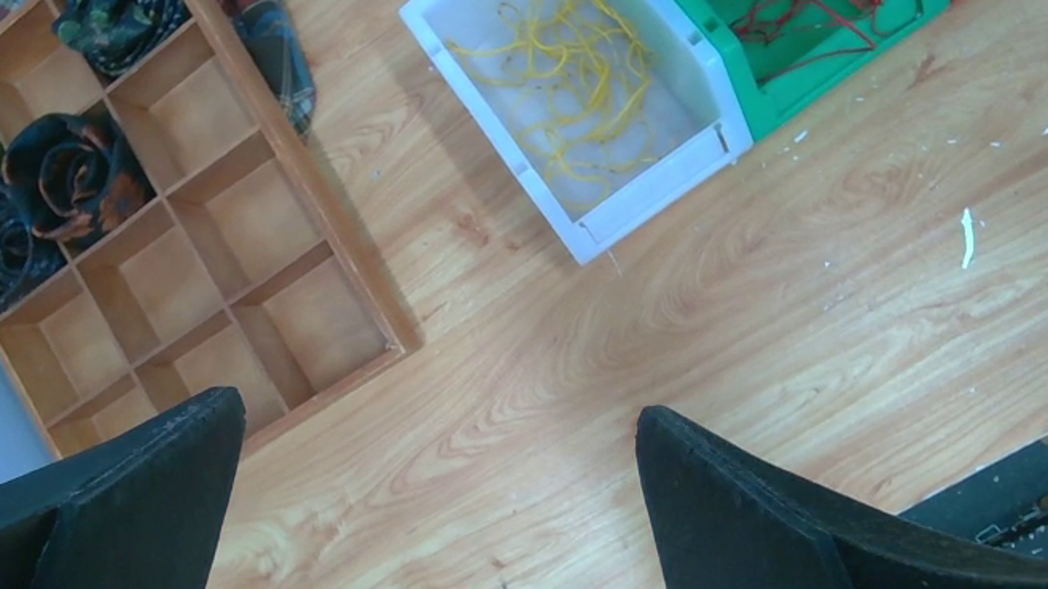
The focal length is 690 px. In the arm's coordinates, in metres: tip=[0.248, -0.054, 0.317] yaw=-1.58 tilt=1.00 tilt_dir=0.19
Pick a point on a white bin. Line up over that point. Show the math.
White bin: pixel (645, 204)
Going straight down, the gripper lands at: (579, 396)
Gap right in the image ≈ 0.042 m
Gap up in the image ≈ 0.112 m
Image right, in the arm's axes = (cos(yaw), sin(yaw)) = (cos(-1.58), sin(-1.58)) = (-0.009, -1.000)
Image up, in the arm's axes = (-sin(yaw), cos(yaw)) = (1.000, -0.009)
Move = gap right × image right + gap up × image up = 0.042 × (-0.009, -1.000) + 0.112 × (1.000, -0.009) = (0.112, -0.043) m
New position = tip + move = (0.248, -0.054) + (0.112, -0.043) = (0.360, -0.097) m
Length of the move = √(0.112² + (-0.043)²) = 0.120 m
Lined up before moving (within 0.02 m)? 0.120 ≥ 0.02, so no
